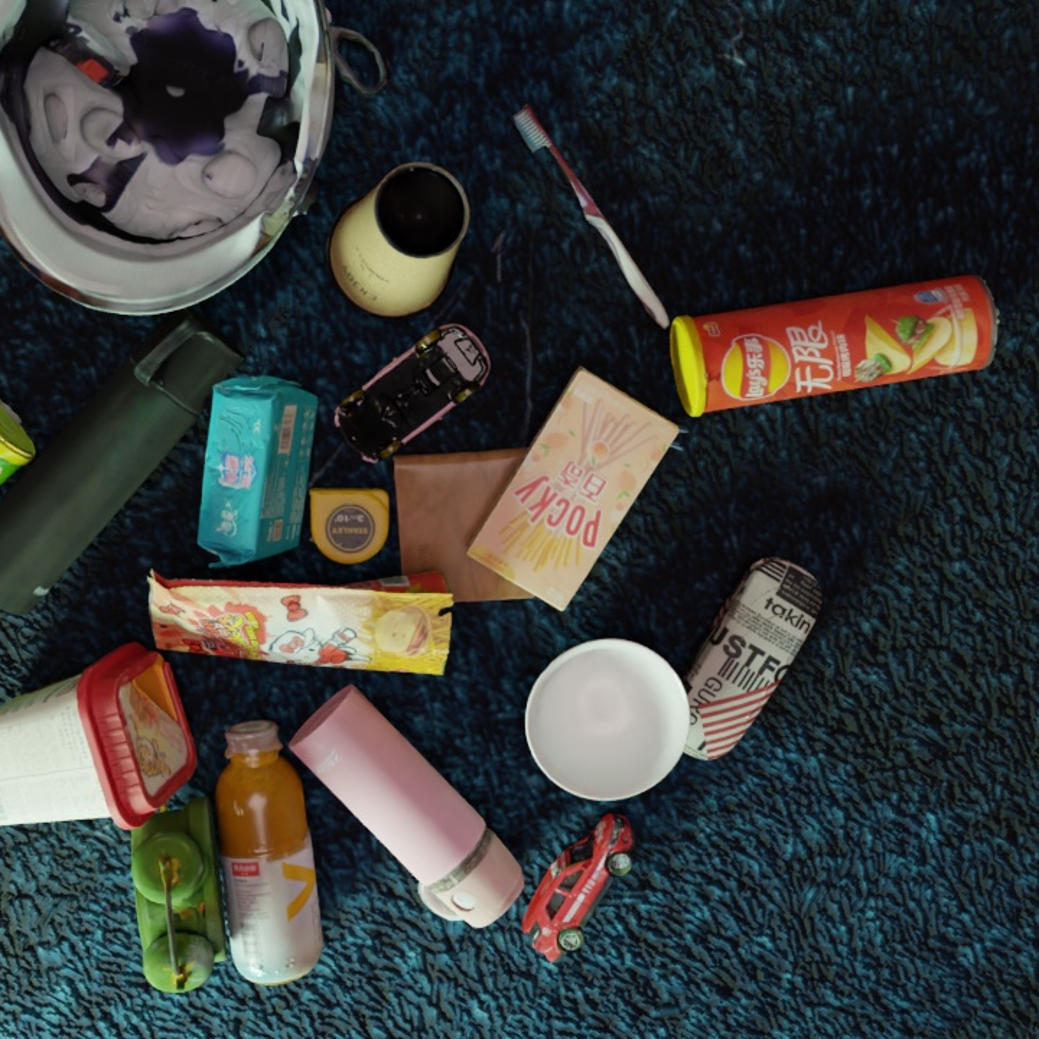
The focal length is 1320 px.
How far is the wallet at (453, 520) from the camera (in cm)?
97.4
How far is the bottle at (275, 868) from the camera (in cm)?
97.5
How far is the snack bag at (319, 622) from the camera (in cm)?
93.3
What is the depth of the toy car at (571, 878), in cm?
99.6
